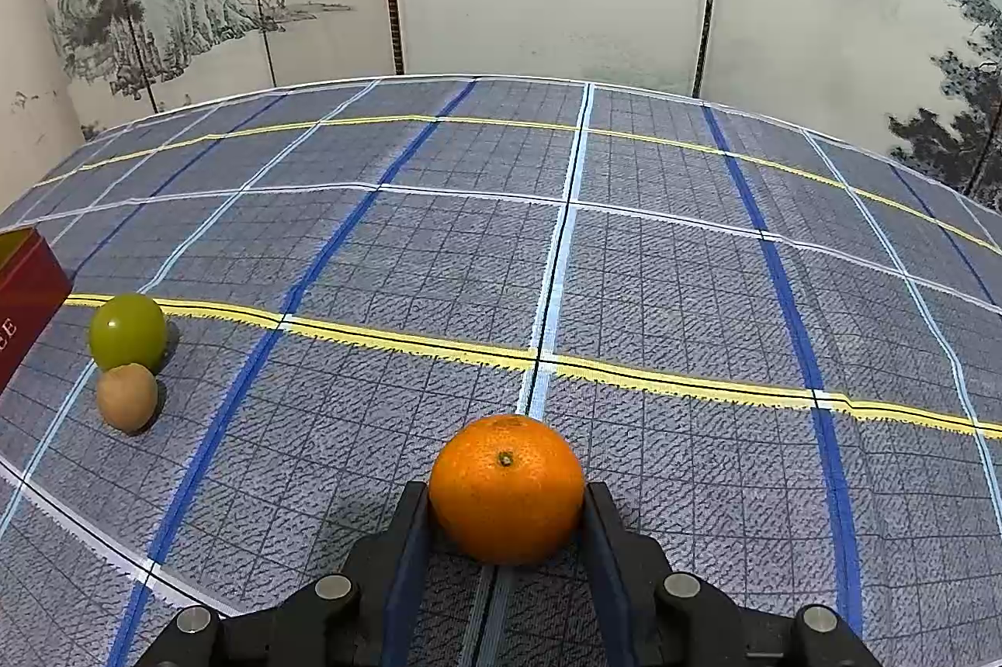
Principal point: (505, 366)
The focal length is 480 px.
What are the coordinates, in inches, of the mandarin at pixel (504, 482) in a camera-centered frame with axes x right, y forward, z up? 0.0, 4.1, -1.0
